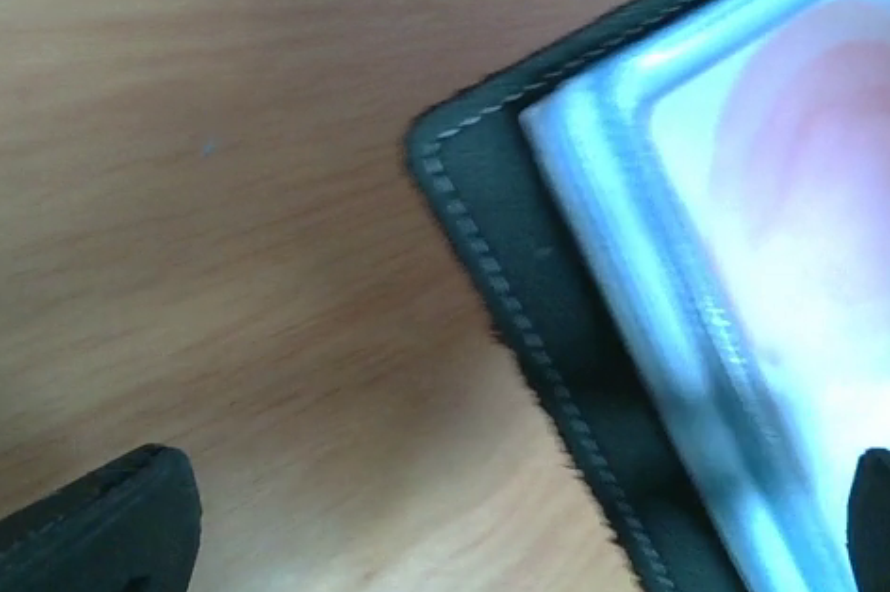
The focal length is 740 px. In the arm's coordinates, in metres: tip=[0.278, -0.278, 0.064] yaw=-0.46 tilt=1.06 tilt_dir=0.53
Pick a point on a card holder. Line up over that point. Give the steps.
Card holder: at (472, 161)
Going straight down, the gripper lands at: (317, 494)
Gap right in the picture ≈ -0.019 m (measured parallel to the ground, though from here the point appears right of the landing spot)
Gap up in the picture ≈ 0.036 m
Picture right, in the arm's axes = (cos(yaw), sin(yaw)) = (cos(-0.46), sin(-0.46)) = (0.896, -0.444)
Picture up, in the arm's axes = (-sin(yaw), cos(yaw)) = (0.444, 0.896)
Move = gap right × picture right + gap up × picture up = -0.019 × (0.896, -0.444) + 0.036 × (0.444, 0.896) = (-0.001, 0.041) m
Goal = tip + move = (0.278, -0.278) + (-0.001, 0.041) = (0.277, -0.237) m
Distance to move = √((-0.001)² + 0.041²) = 0.041 m
Already lined up (within 0.02 m)? 0.041 ≥ 0.02, so no
